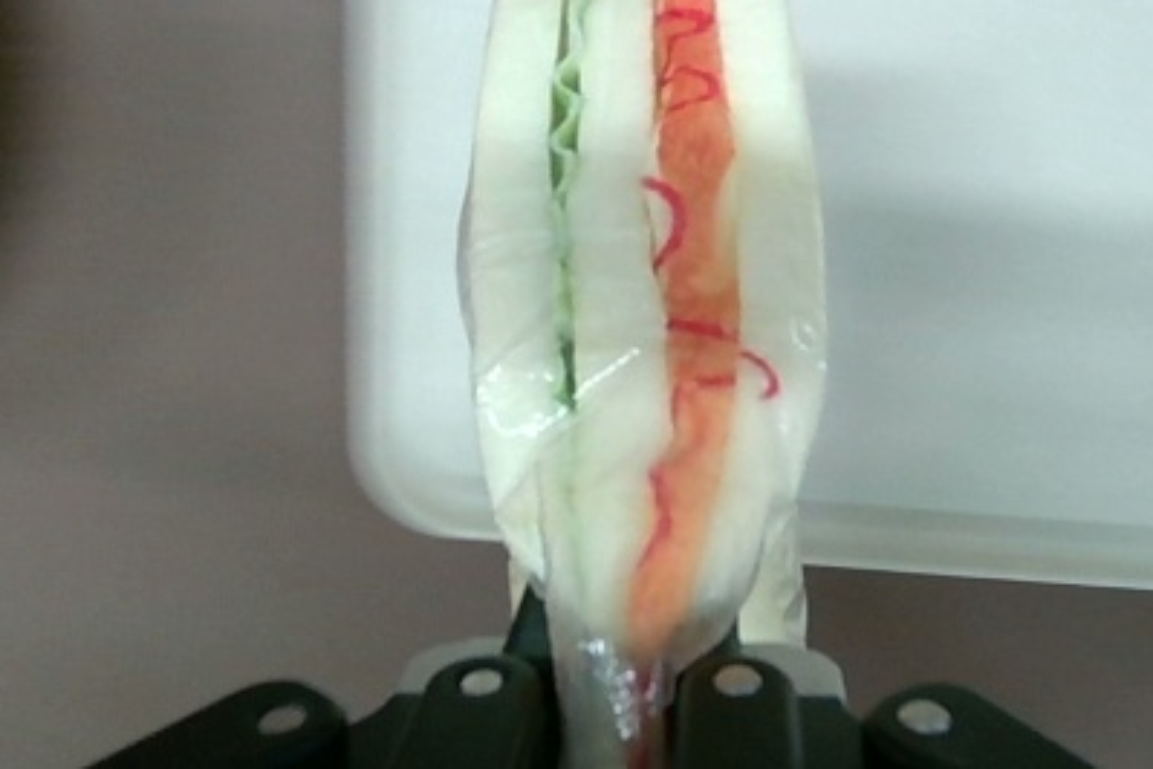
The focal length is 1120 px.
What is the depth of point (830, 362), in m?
0.377
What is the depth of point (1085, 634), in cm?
39.9
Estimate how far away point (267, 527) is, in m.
0.394
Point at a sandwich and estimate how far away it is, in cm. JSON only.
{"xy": [642, 368], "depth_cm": 14.8}
